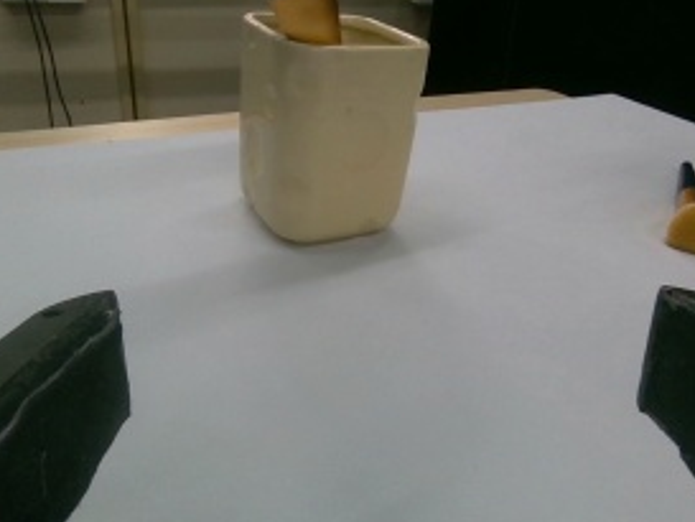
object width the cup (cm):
9.7
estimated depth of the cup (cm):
26.3
